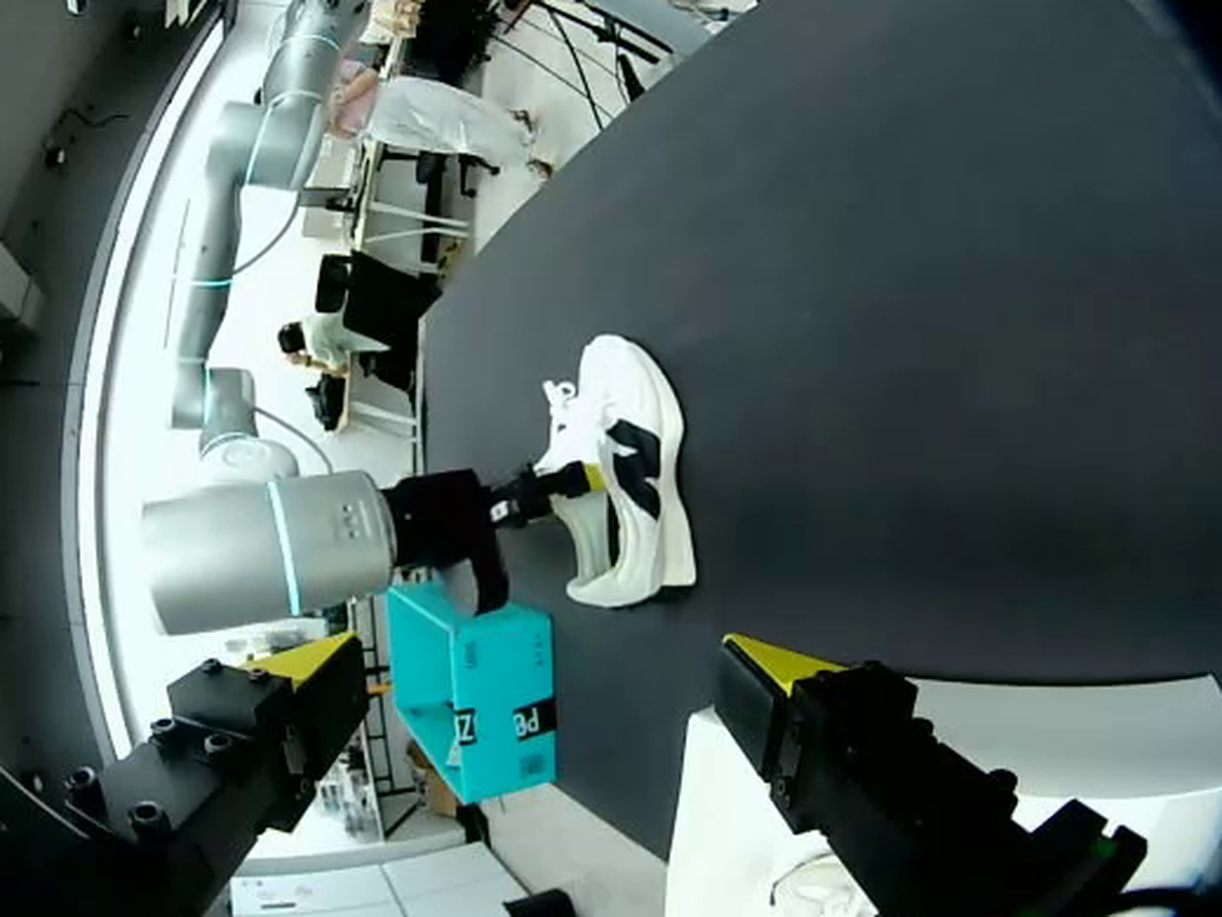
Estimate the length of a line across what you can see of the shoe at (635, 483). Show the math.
Physical size: about 24.9 cm
Endpoints: (631, 602), (640, 348)
Apparent size = sqrt((640 - 631)^2 + (602 - 348)^2) = 254 px
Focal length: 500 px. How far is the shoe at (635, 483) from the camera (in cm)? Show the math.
Depth = focal length * physical size / apparent size = 500 * 24.9 / 254 = 49.0 cm
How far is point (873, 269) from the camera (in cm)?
30.4
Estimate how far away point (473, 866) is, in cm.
247.3
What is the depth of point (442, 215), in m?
3.695
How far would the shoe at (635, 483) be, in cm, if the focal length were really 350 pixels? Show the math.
Depth = focal length * physical size / apparent size = 350 * 24.9 / 254 = 34.3 cm
